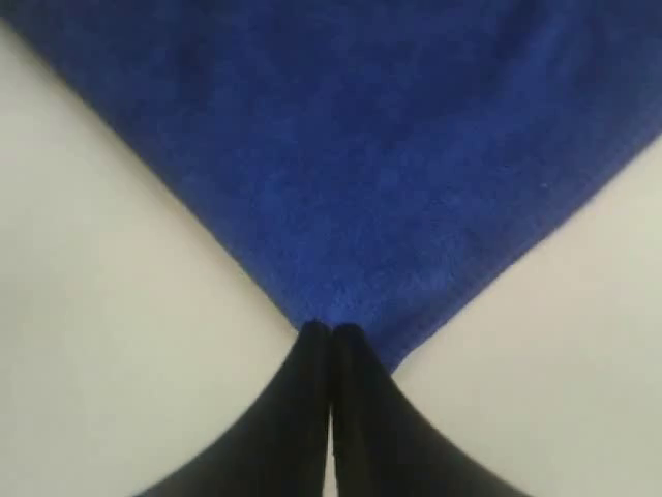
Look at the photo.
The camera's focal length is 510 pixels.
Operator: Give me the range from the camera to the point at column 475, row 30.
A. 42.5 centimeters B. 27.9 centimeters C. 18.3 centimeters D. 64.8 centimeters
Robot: C
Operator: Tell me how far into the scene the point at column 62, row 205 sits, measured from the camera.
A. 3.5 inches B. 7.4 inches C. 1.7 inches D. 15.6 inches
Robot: B
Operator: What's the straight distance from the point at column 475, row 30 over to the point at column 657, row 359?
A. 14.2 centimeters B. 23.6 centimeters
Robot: A
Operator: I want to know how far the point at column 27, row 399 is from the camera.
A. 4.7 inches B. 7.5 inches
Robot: B
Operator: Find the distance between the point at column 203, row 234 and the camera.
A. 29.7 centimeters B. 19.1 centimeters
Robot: B
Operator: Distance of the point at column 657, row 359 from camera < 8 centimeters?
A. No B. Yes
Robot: A
